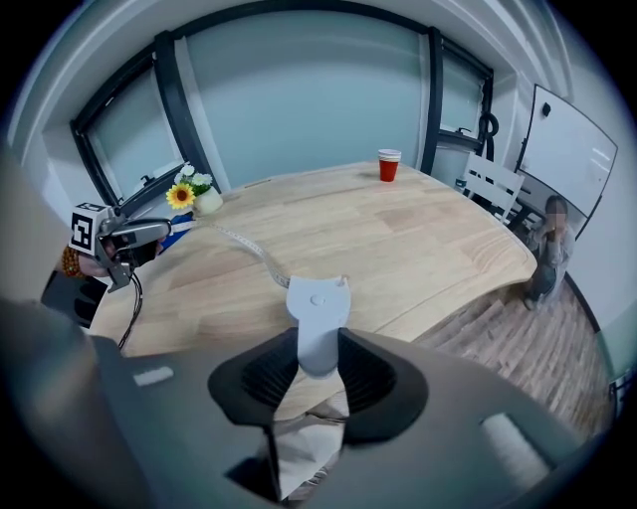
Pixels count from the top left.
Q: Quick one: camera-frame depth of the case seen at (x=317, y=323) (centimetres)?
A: 11.0 centimetres
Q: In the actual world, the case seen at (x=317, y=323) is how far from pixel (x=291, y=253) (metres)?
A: 0.183 metres
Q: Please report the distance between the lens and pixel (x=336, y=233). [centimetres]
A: 30.0 centimetres
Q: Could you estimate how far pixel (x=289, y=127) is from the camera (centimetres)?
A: 74.6 centimetres
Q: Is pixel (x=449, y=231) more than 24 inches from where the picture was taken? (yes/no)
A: No
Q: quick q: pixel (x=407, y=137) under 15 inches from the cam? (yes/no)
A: No
